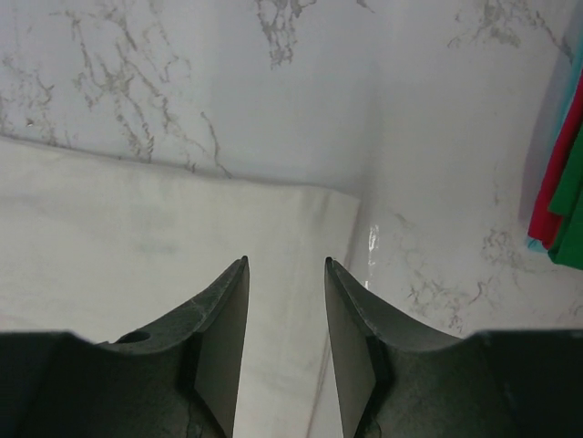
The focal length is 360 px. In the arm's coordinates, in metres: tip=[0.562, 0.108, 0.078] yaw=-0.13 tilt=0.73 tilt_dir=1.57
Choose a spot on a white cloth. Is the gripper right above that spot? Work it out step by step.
White cloth: pixel (110, 242)
Spot straight below the gripper: (297, 241)
Offset right in the picture ≈ -0.116 m
Offset up in the picture ≈ -0.002 m
Picture right, in the arm's axes = (cos(yaw), sin(yaw)) = (cos(-0.13), sin(-0.13)) = (0.992, -0.130)
Picture up, in the arm's axes = (-sin(yaw), cos(yaw)) = (0.130, 0.992)
Move = offset right * picture right + offset up * picture up = -0.116 * (0.992, -0.130) + (-0.002) * (0.130, 0.992) = (-0.115, 0.013) m
Target = tip + move = (0.562, 0.108) + (-0.115, 0.013) = (0.447, 0.121) m
Length of the move = sqrt((-0.115)^2 + 0.013^2) = 0.116 m
Lined up (within 0.02 m)? 0.116 >= 0.02, so no
